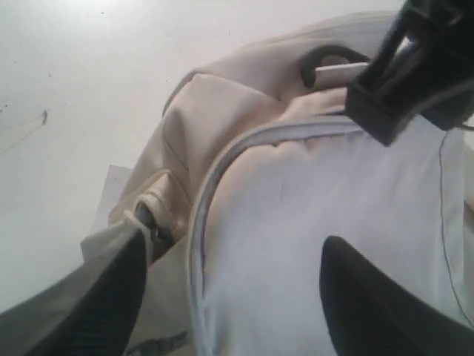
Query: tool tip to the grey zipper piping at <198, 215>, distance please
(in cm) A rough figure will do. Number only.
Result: 4
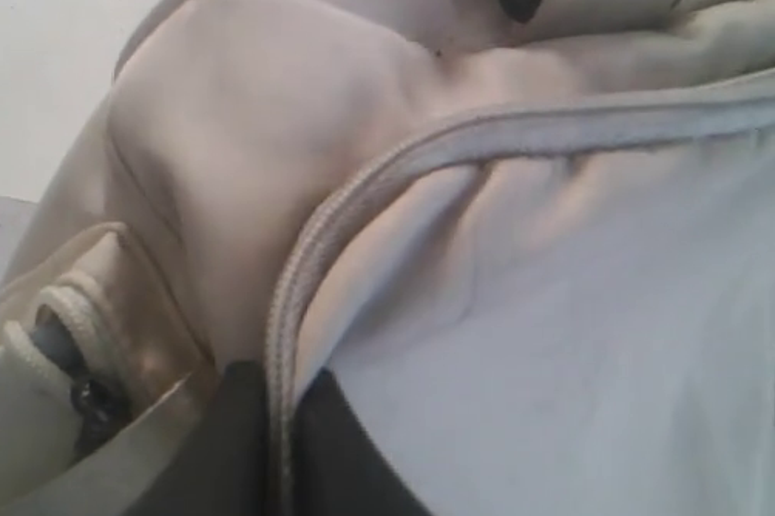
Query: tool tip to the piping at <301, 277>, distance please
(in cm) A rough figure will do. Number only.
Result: 2
